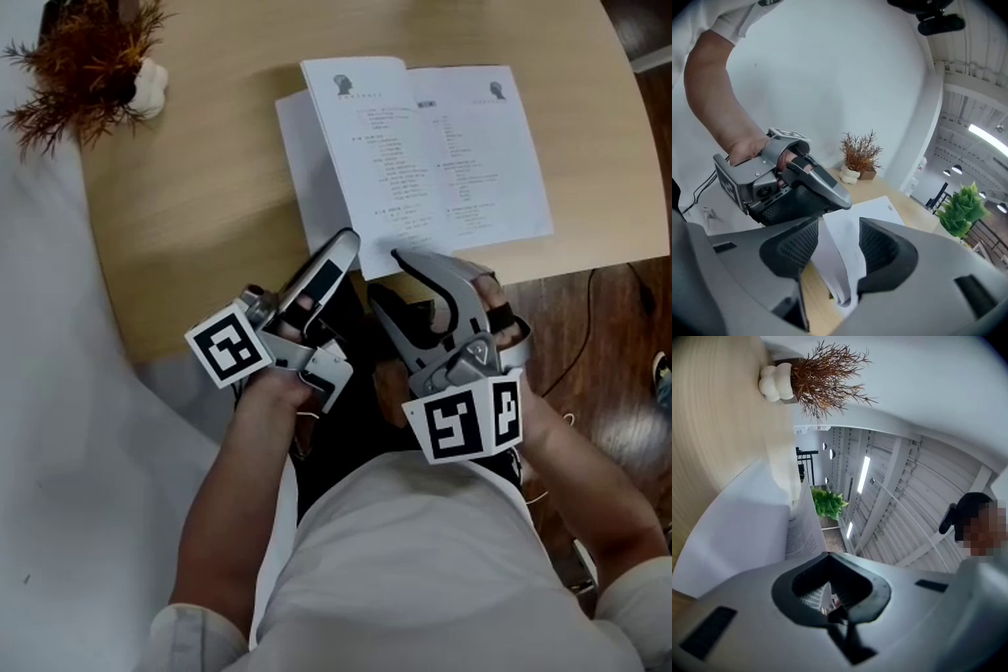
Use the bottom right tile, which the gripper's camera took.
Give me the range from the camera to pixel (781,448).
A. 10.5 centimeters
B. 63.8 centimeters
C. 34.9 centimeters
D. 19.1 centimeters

C. 34.9 centimeters

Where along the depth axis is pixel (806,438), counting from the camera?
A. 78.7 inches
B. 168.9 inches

B. 168.9 inches

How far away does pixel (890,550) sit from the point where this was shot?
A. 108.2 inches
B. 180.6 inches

A. 108.2 inches

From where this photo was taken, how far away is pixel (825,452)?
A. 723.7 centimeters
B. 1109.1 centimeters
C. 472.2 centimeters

C. 472.2 centimeters

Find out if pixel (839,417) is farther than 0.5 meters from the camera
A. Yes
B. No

A. Yes

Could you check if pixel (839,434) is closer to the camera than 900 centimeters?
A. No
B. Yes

B. Yes

